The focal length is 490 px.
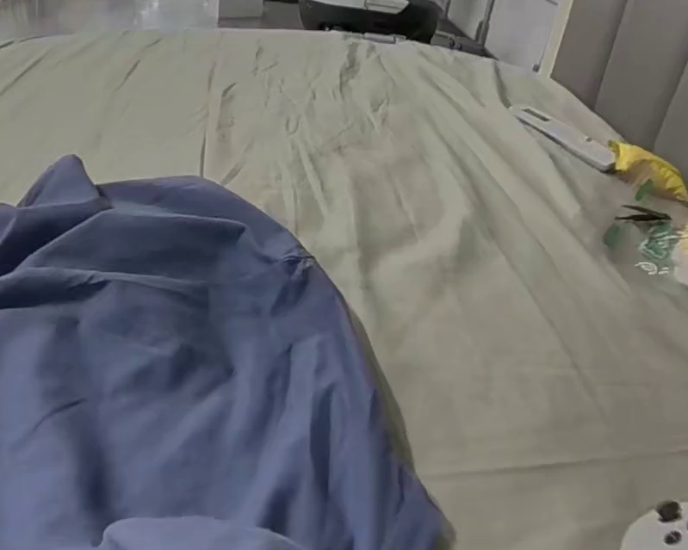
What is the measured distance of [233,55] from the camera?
62.1cm

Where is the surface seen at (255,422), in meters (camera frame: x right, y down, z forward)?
(-0.039, 0.066, 0.211)

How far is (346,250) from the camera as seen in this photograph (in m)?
0.325

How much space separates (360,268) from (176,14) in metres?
3.397

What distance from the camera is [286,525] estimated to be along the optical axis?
170mm

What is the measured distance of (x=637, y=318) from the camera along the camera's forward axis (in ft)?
1.138

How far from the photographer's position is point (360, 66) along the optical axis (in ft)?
2.165

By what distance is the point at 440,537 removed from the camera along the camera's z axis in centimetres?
19.2

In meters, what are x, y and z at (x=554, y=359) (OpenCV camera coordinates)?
(0.133, 0.046, 0.290)

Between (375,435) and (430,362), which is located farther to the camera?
(430,362)

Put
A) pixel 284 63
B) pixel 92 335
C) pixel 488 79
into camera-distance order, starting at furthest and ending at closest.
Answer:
pixel 488 79
pixel 284 63
pixel 92 335

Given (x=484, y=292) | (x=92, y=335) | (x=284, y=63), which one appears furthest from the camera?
(x=284, y=63)

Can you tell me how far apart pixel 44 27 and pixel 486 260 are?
11.864ft

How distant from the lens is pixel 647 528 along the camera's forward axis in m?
0.202

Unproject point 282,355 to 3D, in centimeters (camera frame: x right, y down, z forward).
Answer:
(-3.0, 4.0, 23.8)

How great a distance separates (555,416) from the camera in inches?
10.16

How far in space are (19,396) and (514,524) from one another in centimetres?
24.2

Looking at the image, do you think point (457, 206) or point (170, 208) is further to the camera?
point (457, 206)

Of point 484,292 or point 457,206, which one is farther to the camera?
point 457,206

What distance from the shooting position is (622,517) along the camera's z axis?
218 mm

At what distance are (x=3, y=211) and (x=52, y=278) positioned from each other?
61mm

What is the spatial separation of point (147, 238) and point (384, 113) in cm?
35.1

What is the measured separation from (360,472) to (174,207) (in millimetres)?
191
